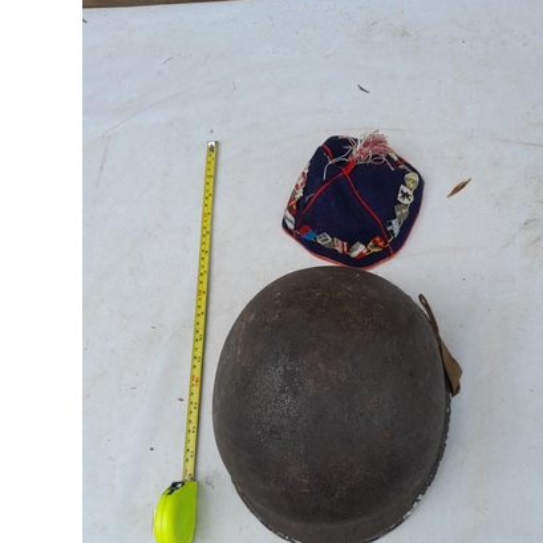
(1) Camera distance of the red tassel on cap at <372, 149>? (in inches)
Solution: 29.8 inches.
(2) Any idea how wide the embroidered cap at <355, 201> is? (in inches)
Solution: 6.1 inches.
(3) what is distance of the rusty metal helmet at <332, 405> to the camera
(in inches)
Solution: 21.3 inches.
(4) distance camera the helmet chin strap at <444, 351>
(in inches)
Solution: 27.2 inches.
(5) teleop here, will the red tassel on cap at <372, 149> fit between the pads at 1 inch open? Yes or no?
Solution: No.
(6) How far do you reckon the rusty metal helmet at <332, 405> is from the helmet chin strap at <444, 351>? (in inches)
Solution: 7.7 inches.
